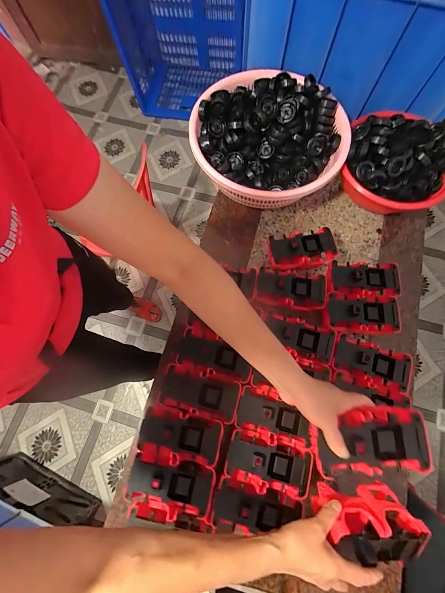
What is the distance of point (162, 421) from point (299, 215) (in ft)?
2.029

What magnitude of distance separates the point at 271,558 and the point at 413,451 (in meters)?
0.236

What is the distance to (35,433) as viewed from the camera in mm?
1179

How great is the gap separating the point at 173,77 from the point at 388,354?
81.01 inches

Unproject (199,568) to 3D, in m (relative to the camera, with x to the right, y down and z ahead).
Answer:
(-0.026, 0.300, 0.292)

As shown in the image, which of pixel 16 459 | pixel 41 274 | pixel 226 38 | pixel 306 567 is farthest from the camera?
pixel 226 38

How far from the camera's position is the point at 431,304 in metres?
1.318

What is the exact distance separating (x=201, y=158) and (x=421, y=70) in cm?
60.5

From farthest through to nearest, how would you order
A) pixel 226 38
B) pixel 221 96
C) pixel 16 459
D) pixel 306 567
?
pixel 226 38 → pixel 16 459 → pixel 221 96 → pixel 306 567

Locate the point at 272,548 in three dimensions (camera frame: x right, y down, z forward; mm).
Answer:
(62, 310, 326)

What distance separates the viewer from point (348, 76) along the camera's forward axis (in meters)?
0.788

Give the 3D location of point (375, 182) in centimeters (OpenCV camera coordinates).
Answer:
(36.3, -27.1, 62.6)

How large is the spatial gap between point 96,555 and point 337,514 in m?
0.313

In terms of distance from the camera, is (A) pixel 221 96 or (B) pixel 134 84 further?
(B) pixel 134 84

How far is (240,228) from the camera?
0.742m

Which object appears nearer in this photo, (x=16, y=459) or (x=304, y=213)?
(x=304, y=213)

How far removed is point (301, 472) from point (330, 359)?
214 millimetres

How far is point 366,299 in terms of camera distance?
586 mm

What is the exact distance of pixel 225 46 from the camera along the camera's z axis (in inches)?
62.98

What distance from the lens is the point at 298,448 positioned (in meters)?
0.518

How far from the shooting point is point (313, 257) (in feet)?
2.064

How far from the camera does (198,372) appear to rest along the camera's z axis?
0.539 meters

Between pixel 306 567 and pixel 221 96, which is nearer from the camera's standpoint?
pixel 306 567
